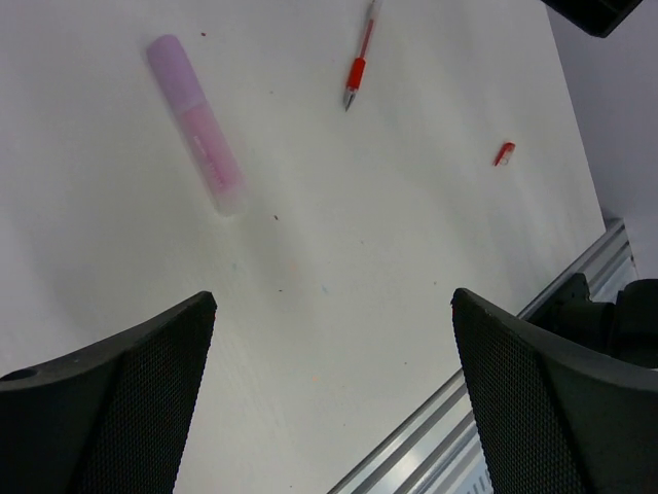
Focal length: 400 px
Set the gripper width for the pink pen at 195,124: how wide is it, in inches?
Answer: My estimate is 1.0 in.
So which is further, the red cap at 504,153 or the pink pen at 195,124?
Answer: I think the red cap.
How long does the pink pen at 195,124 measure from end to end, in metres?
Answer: 0.116 m, roughly.
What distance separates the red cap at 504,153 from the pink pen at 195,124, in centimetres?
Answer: Close to 37.4 cm.
